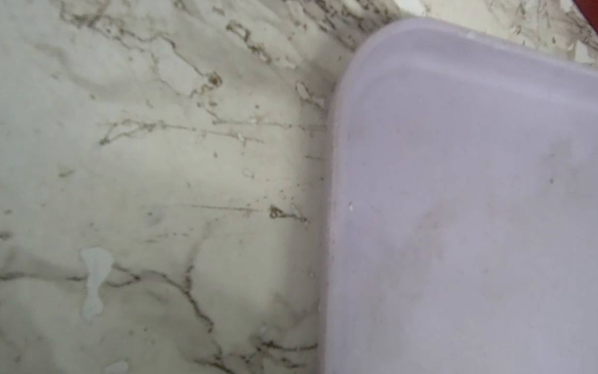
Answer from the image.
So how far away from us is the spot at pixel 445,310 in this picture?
4.2 in
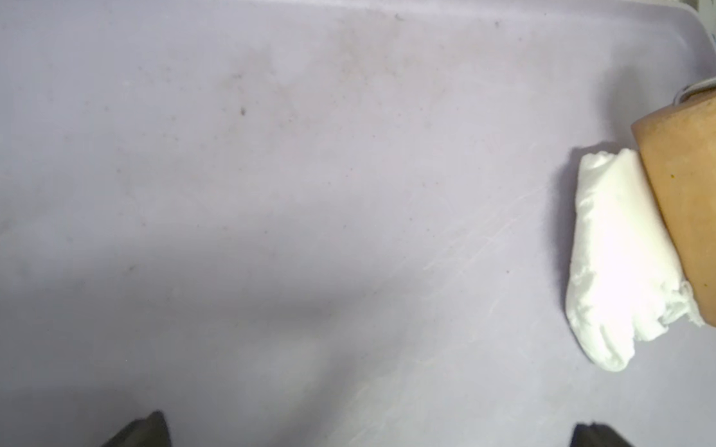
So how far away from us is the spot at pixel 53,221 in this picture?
3.8 in
